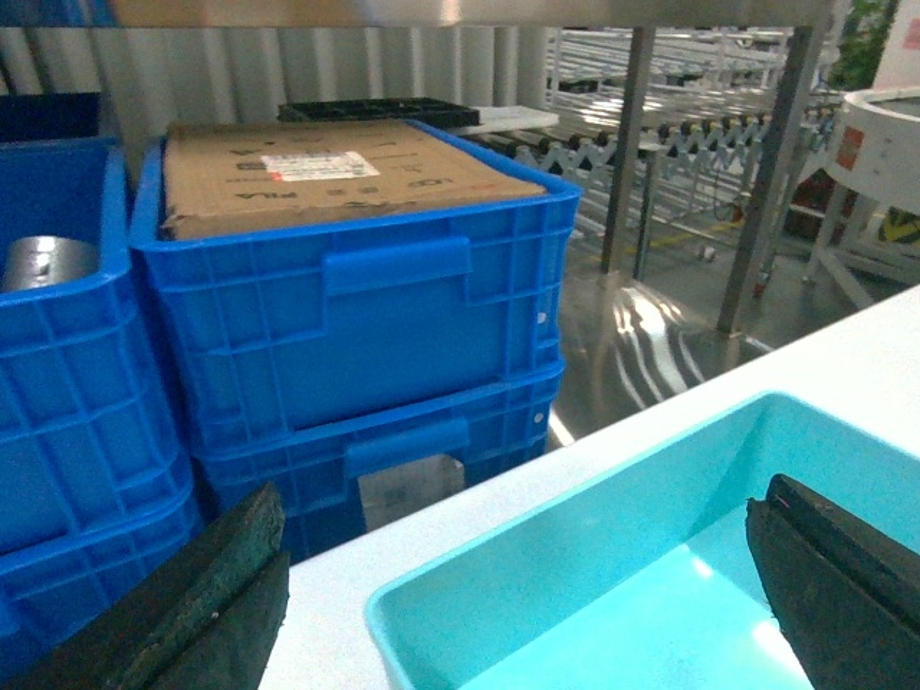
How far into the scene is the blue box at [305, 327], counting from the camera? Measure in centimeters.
Roughly 40.0 cm.
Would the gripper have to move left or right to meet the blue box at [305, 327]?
Left.
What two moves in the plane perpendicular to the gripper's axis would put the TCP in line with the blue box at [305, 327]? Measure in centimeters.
12.2 cm to the left; 11.5 cm down.
